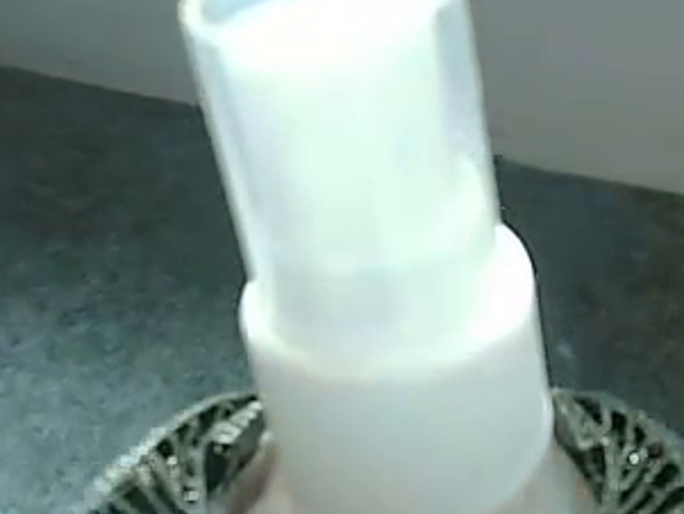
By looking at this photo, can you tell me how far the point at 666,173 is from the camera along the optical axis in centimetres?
30.2

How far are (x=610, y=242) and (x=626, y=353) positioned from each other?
0.043 meters

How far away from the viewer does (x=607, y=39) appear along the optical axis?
0.281m

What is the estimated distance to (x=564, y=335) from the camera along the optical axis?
27.0cm

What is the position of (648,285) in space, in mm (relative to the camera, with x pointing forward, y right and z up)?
(279, 85, -8)

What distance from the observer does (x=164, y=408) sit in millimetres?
274

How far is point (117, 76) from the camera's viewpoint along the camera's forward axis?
1.264 feet

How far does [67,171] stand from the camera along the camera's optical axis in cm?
35.6

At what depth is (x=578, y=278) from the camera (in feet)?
0.932

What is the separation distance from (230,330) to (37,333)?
55 mm

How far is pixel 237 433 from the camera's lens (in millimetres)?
113

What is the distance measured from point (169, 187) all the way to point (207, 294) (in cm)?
5.4

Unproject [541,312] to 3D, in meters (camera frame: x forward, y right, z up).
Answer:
(0.277, 0.055, -0.015)

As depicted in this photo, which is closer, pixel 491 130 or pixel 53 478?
pixel 53 478

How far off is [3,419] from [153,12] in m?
0.149

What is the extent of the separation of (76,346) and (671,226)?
6.81 inches

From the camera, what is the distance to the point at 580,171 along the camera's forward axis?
0.316 m

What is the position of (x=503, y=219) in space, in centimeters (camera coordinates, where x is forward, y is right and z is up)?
(30.6, 4.9, 1.1)

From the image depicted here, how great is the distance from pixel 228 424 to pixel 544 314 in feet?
0.579
